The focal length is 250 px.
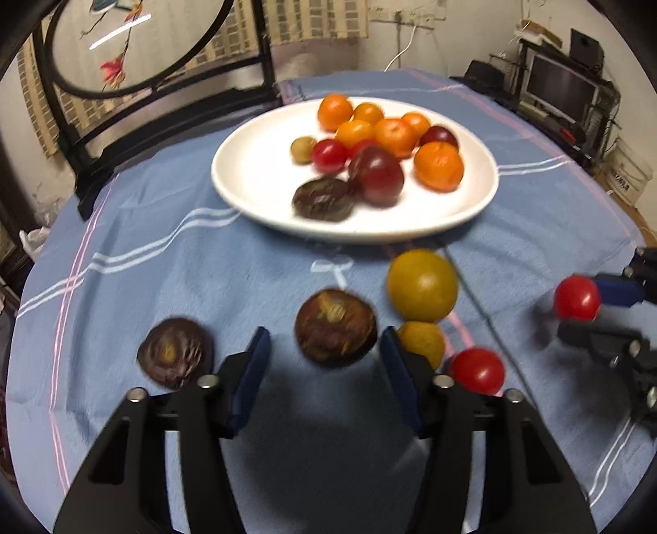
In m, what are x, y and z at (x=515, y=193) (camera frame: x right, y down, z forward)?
(0.196, -0.079, 0.195)

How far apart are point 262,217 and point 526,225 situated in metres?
0.216

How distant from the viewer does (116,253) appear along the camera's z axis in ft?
0.599

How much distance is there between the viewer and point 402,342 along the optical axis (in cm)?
11.1

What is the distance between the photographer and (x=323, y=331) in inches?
4.50

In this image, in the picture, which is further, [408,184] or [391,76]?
[391,76]

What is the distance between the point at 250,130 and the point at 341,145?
0.372 ft

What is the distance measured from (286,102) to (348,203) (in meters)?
0.340

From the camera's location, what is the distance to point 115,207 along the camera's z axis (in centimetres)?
23.2

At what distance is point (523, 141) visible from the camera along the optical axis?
0.857 ft

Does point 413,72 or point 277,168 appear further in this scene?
point 413,72

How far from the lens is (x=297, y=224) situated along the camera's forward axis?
0.432 feet

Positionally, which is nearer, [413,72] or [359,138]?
[359,138]

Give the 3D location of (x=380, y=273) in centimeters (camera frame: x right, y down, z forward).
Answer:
(3.4, 0.2, 15.3)

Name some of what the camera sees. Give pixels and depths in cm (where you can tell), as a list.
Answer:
- red tomato (576,297)
- blue striped tablecloth (144,247): 18.6 cm
- dark wrinkled fruit (336,327): 11.4 cm
- smaller olive fruit (423,342): 10.6 cm

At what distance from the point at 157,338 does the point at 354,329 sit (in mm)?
106

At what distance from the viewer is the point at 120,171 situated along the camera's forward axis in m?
0.296

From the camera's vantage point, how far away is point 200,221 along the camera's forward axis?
18.7 cm
